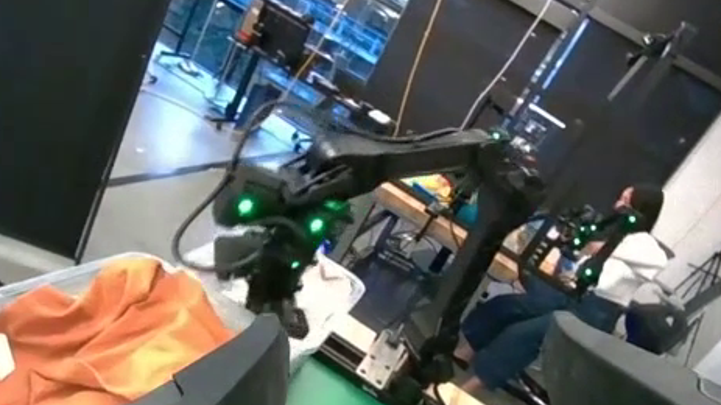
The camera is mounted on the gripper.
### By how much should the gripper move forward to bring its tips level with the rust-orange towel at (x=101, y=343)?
11.2 inches

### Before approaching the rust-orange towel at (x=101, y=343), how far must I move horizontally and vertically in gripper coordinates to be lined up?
left 9.5 inches, then down 6.6 inches

